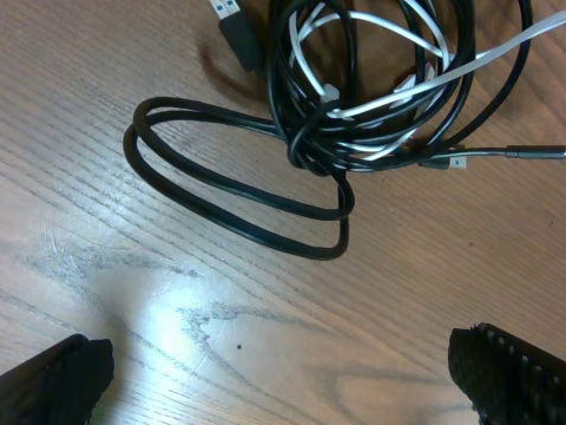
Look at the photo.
- Point (x=217, y=41) is how far from the camera (cm)?
= 20.2
- What's the distance to point (x=127, y=91) from the camera position (cm)?
= 20.5
- So how far away from us is point (x=373, y=287) in this picture (cm)?
= 26.9
